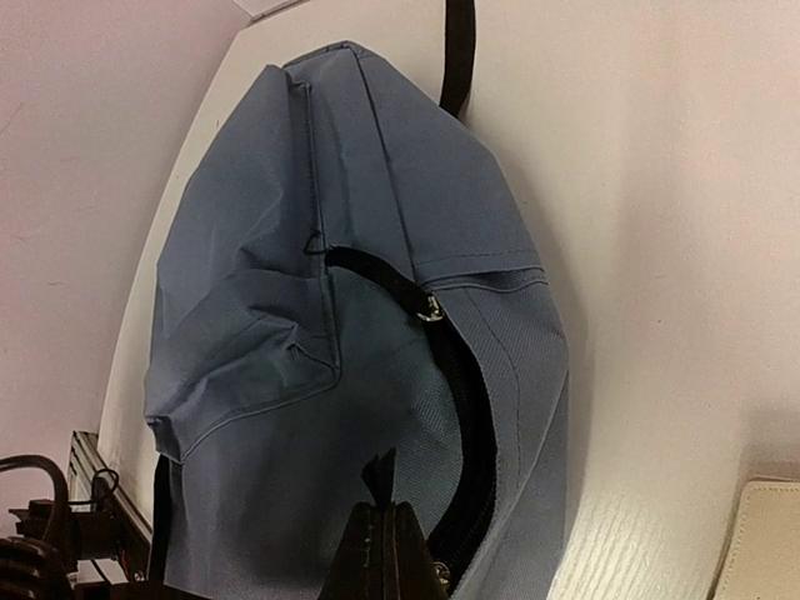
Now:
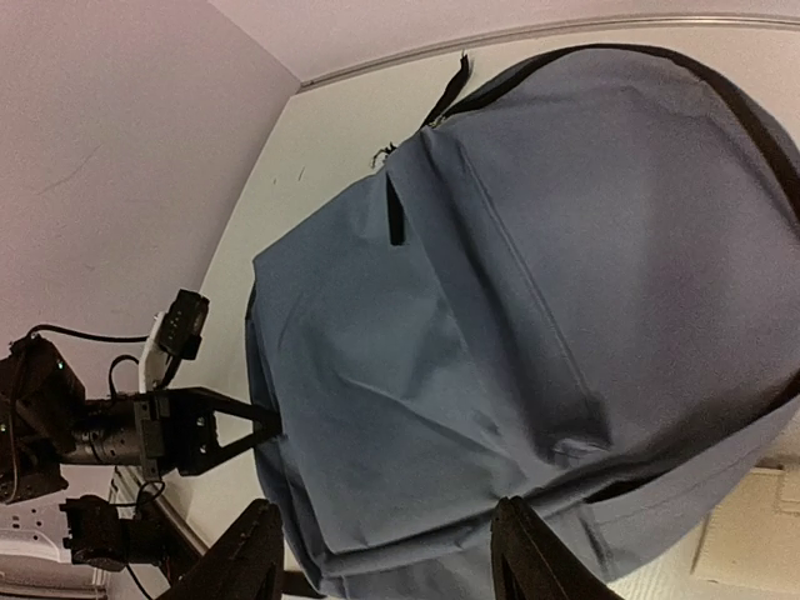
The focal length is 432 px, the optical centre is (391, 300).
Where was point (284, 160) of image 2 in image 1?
[228, 100]
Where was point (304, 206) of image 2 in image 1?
hidden
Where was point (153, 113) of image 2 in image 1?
[83, 60]
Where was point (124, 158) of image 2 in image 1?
[53, 112]
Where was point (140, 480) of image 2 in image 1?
[93, 464]
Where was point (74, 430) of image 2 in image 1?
moved
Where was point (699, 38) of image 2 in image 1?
out of view
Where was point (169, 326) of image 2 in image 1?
moved
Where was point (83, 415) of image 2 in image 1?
moved
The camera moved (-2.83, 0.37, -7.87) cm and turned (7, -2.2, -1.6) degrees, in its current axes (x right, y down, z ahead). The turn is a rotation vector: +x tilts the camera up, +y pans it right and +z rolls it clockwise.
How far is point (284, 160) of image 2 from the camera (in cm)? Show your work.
Match in image 1: (228, 100)
Lens distortion: too large to triangulate
Estimated depth ~ 64.1 cm
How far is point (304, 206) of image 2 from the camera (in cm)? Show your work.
Match in image 1: hidden, so can't triangulate
Estimated depth ~ 55.8 cm
